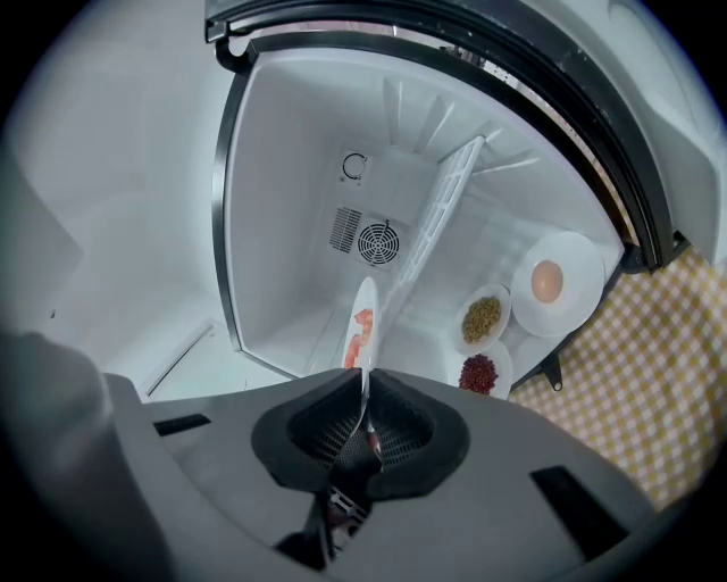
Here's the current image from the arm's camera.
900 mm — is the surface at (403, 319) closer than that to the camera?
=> yes
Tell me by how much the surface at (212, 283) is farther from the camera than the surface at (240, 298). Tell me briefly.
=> 1217 mm farther.
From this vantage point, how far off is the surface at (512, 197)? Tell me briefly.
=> Estimated at 190 mm.
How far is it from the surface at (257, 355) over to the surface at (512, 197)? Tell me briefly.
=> Close to 472 mm.
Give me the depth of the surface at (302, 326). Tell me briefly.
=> Approximately 324 mm.
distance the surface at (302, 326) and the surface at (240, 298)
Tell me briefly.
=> That's roughly 150 mm.
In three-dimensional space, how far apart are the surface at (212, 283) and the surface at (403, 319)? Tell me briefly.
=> About 1917 mm, straight-line.
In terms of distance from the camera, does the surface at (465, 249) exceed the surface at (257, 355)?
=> yes
